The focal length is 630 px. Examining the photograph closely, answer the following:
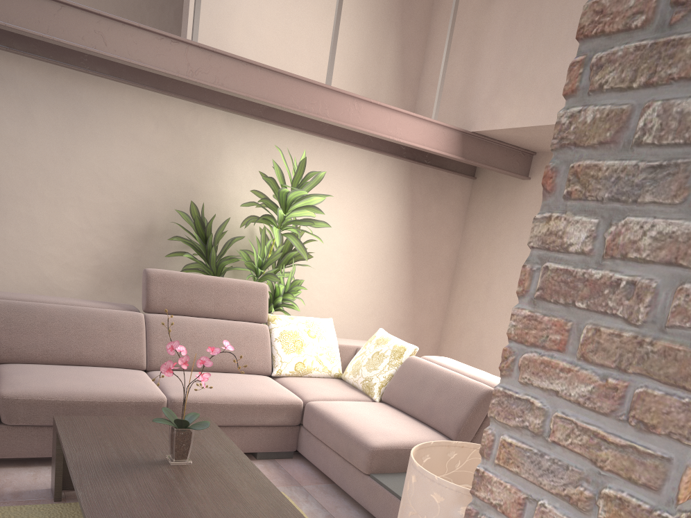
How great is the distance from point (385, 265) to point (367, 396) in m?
1.98

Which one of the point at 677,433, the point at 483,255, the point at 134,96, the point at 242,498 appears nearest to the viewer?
the point at 677,433

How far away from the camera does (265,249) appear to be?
14.2ft

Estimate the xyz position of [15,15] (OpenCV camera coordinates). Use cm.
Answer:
(-166, -118, 369)

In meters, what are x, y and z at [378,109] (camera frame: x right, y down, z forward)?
(0.23, -0.98, 4.72)

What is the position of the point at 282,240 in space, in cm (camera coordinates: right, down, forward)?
(-48, -12, 505)

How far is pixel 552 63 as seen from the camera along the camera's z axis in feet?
14.6

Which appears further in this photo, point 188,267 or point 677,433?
point 188,267

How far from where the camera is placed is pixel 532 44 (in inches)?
184

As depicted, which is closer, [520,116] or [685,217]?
[685,217]

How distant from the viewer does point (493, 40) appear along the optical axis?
503 centimetres

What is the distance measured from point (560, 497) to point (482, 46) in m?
4.63

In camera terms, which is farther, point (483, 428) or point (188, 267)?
point (188, 267)

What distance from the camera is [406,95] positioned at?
576 cm

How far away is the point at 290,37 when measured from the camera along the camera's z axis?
5.24 meters

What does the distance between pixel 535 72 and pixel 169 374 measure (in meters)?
3.37

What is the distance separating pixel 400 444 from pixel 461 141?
277 centimetres

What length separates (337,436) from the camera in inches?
127

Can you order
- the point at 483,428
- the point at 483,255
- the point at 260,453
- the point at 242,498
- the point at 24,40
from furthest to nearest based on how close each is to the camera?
the point at 483,255
the point at 24,40
the point at 260,453
the point at 483,428
the point at 242,498

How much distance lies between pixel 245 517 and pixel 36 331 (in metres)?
2.01

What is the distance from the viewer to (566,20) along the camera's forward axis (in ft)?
14.5

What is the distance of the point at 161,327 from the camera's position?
3808mm

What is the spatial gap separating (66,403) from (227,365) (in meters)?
1.10
